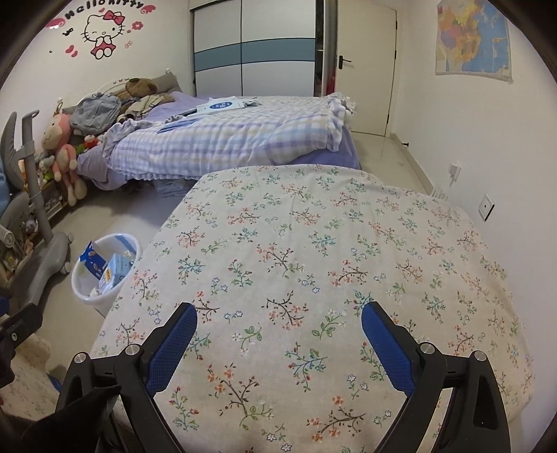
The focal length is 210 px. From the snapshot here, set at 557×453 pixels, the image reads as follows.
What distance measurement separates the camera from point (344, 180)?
481 millimetres

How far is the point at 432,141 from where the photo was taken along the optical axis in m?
1.155

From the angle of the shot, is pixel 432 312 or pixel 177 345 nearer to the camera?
pixel 177 345

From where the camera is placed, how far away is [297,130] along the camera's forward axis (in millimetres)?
509

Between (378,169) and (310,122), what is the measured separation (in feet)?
4.019

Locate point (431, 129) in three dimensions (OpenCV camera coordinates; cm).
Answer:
(115.6, -88.7, 115.9)

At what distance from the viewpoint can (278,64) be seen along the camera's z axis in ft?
5.755

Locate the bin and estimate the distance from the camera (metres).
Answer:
(104, 267), 0.343 metres

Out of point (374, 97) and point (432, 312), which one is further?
point (374, 97)

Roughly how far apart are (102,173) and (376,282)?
1422mm

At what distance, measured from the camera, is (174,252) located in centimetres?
33.0

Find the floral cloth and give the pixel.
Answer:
(313,265)

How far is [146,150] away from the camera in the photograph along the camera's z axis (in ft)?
2.332

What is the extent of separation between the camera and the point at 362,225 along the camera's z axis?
386mm

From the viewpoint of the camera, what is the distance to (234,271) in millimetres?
302

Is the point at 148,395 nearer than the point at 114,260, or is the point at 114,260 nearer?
the point at 148,395

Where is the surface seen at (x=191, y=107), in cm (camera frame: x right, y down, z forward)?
(-61.8, -95.8, 117.3)

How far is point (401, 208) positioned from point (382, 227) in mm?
107

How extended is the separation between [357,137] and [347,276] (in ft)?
8.100
